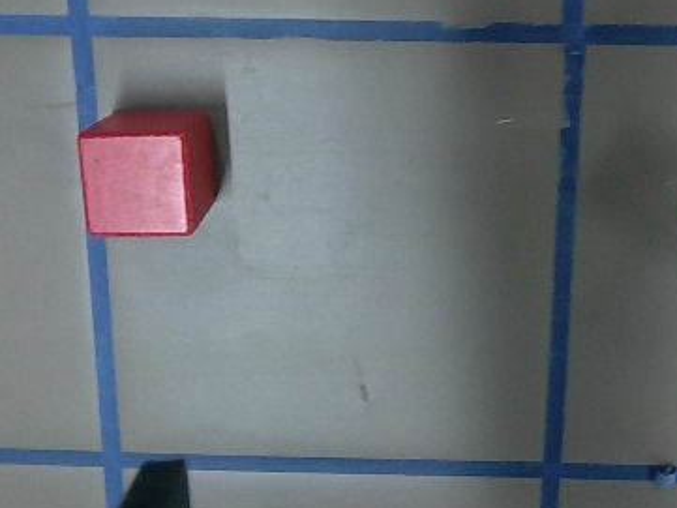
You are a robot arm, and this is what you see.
To aim the arm at the red block, jog it 4.6 inches left and 1.2 inches up.
Along the gripper's pointing direction, the red block lies ahead of the fingertips by 8.9 inches.
